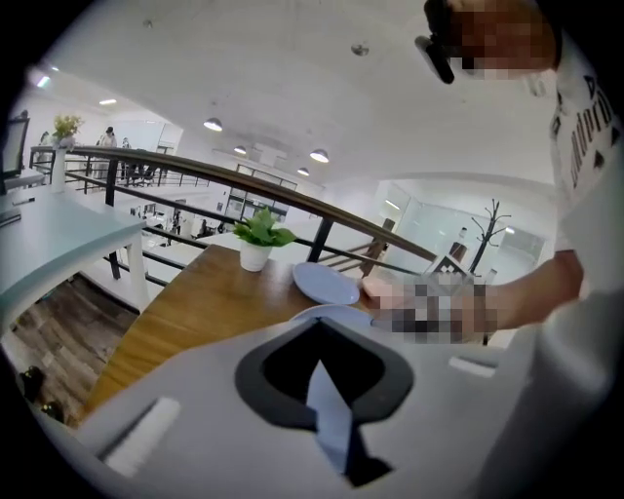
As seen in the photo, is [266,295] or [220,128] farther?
[220,128]

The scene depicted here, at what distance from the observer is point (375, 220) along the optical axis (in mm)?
3539

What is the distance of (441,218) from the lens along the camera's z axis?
9.896 feet

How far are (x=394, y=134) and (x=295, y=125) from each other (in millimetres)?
3001

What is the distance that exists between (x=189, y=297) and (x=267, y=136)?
6.62 metres

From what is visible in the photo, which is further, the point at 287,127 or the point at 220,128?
the point at 287,127

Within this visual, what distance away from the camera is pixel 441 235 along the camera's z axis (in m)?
2.95

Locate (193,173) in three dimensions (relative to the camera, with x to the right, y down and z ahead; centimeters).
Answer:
(-56.1, -34.3, 53.2)

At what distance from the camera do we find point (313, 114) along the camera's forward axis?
314.2 cm

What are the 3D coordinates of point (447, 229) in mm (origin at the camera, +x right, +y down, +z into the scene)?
(3271, -426, 2836)

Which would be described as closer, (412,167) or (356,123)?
(412,167)

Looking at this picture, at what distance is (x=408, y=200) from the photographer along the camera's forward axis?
3.83 meters

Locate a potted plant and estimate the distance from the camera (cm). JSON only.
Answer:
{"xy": [257, 236], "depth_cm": 36.8}

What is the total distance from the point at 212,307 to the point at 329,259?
231.3 cm

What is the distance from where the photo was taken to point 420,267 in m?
3.29

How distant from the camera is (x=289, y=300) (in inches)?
15.23

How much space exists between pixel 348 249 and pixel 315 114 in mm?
3686

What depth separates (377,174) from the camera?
9.478 feet
